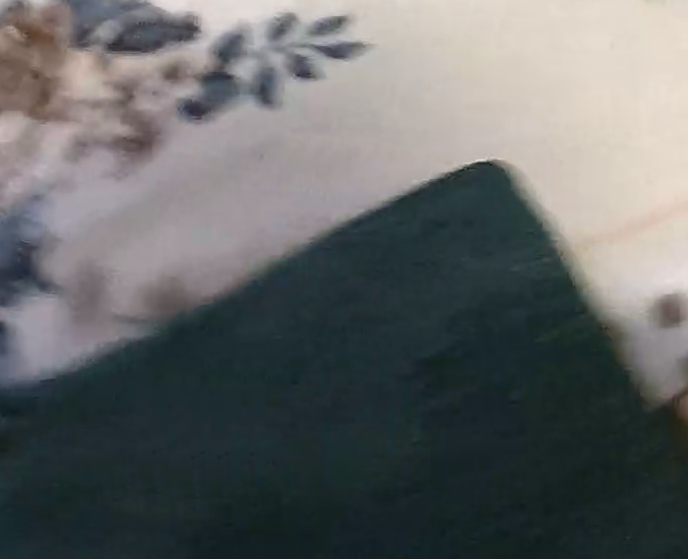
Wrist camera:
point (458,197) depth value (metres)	0.190
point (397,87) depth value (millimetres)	232
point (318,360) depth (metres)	0.175
